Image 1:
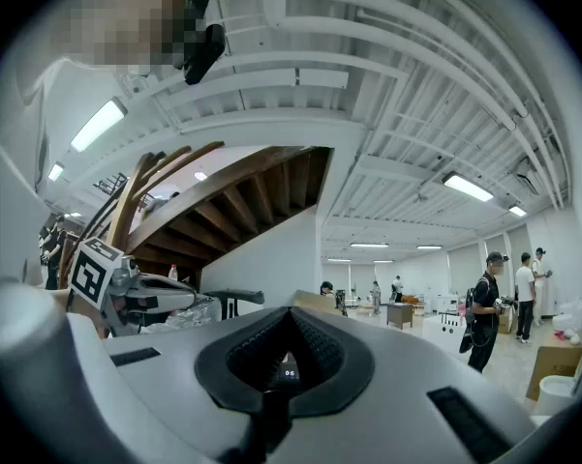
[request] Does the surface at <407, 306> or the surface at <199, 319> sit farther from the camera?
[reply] the surface at <407, 306>
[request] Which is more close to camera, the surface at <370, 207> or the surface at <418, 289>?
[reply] the surface at <370, 207>
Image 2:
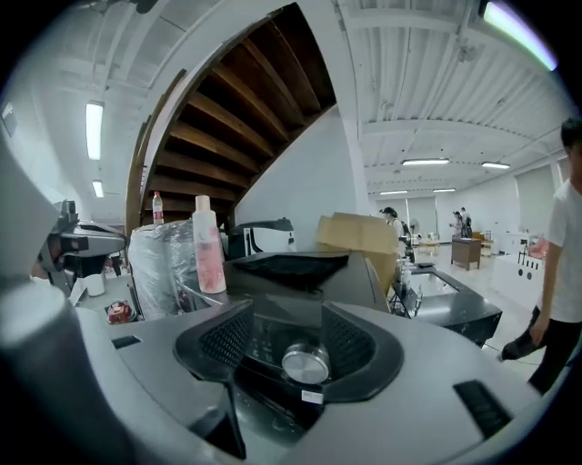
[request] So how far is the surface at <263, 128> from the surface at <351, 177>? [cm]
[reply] 109 cm
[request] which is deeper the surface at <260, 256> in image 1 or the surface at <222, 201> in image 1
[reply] the surface at <260, 256> in image 1
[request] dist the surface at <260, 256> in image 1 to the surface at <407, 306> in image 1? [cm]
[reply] 456 cm
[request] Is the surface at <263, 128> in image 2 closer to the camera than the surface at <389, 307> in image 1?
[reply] yes
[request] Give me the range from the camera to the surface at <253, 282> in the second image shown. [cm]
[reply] 27 cm
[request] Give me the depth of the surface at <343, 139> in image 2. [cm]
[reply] 136 cm
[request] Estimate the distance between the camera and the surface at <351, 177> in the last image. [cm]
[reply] 140 cm
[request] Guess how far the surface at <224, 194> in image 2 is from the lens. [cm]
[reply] 168 cm
